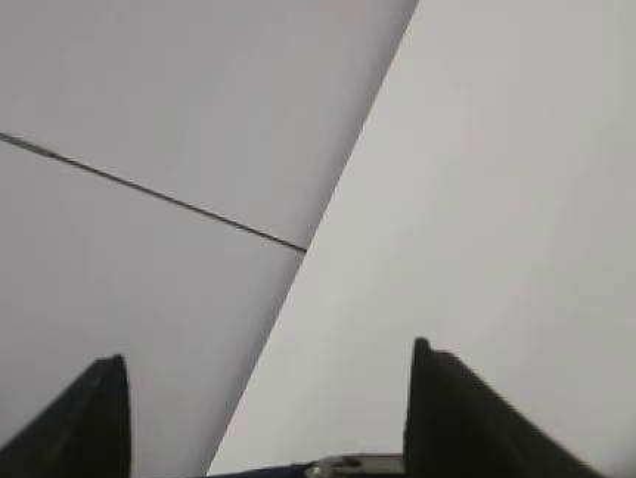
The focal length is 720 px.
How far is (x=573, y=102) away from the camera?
0.358 m

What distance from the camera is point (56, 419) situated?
91 millimetres

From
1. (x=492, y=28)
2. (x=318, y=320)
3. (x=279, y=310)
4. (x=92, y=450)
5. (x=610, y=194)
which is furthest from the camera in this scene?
(x=279, y=310)

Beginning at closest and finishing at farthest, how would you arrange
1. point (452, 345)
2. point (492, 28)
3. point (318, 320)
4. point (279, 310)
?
1. point (452, 345)
2. point (492, 28)
3. point (318, 320)
4. point (279, 310)

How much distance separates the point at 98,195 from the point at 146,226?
52 millimetres

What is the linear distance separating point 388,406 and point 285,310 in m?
0.287

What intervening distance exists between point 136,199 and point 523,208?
15.52 inches

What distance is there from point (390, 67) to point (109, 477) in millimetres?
597

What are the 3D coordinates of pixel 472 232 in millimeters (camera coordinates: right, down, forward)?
(85, -4, 404)

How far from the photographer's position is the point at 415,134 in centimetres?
54.5

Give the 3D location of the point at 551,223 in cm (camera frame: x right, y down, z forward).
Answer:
(10.5, -0.7, 33.7)

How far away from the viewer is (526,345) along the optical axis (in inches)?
12.60

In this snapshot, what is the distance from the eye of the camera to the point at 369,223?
566 mm

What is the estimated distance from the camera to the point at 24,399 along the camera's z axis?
0.697m

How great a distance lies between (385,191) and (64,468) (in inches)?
19.16

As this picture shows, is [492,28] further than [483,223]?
Yes

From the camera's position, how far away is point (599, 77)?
0.345m

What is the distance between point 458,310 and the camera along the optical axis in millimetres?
386

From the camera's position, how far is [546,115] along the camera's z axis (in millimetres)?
377

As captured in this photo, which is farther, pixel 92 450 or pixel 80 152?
pixel 80 152

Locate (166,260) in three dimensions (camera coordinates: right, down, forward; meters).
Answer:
(-0.144, 0.020, 0.679)

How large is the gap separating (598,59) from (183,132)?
1.266ft
